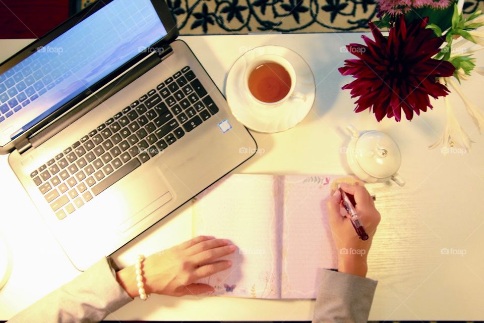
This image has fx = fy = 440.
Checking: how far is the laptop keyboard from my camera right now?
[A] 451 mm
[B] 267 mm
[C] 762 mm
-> C
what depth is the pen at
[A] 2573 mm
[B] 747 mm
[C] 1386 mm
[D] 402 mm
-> B
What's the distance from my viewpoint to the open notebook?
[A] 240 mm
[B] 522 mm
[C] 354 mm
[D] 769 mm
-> D
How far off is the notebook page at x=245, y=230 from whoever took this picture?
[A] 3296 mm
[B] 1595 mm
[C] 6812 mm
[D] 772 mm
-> D
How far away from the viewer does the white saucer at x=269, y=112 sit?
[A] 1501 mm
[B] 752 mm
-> B
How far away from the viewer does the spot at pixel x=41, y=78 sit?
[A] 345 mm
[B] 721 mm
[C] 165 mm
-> B
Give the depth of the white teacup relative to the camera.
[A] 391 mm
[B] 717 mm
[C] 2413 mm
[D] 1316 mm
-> B
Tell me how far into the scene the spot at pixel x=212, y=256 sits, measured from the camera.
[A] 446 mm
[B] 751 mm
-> B
